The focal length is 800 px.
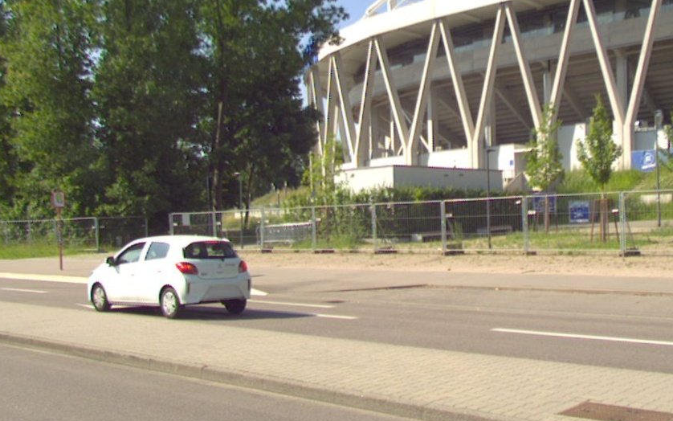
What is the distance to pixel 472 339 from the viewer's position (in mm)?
11135

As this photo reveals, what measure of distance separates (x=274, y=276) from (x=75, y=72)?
42373mm

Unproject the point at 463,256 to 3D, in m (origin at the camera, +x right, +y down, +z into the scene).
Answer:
(4.65, 1.65, 28.90)

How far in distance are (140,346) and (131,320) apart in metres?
3.25

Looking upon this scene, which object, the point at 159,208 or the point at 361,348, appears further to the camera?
the point at 159,208

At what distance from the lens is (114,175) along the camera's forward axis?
55.7 meters

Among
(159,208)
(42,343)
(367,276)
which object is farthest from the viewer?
(159,208)

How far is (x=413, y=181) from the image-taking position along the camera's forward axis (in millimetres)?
42305

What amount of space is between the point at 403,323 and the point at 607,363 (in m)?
5.22

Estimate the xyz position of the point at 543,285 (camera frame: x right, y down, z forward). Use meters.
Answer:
(4.87, 1.72, 18.56)

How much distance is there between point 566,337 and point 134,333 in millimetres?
6212

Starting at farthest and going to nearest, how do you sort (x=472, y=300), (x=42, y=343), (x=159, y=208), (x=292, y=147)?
(x=292, y=147), (x=159, y=208), (x=472, y=300), (x=42, y=343)

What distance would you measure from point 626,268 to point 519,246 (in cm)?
1204

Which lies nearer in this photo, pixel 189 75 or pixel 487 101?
pixel 189 75

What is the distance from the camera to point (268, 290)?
47.2ft

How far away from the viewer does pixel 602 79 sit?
6959 cm

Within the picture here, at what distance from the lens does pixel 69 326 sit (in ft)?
41.8

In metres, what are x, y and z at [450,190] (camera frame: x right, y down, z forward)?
(6.38, -1.06, 44.55)

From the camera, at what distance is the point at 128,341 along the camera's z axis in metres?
10.7

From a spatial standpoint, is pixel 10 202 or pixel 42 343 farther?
pixel 10 202

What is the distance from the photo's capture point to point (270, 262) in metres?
14.7

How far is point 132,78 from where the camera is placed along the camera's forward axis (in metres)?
50.3

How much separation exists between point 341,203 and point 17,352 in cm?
3140
